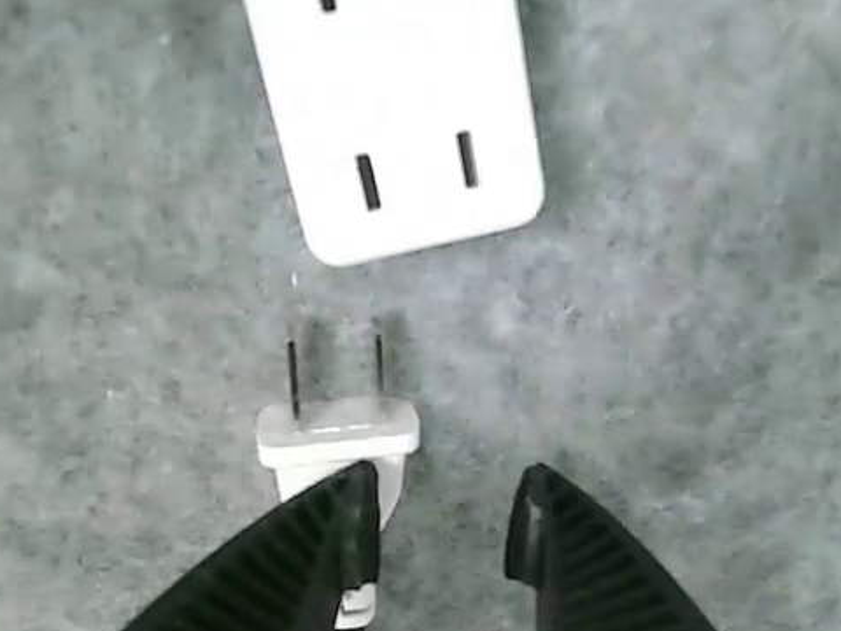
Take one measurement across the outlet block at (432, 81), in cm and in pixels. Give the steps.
Actual size ≈ 3.1 cm
Edge pixels: (270, 107), (526, 67)
Size in the image = √((526 − 270)² + (107 − 67)²) = 259 px
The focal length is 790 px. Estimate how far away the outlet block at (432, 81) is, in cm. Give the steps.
Depth = focal length × actual size ÷ size in the image = 790 × 3.1 ÷ 259 = 9.5 cm
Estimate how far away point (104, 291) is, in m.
0.12
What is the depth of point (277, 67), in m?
0.09
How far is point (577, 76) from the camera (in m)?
0.11
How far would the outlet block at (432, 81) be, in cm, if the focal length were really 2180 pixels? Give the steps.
Depth = focal length × actual size ÷ size in the image = 2180 × 3.1 ÷ 259 = 26.1 cm
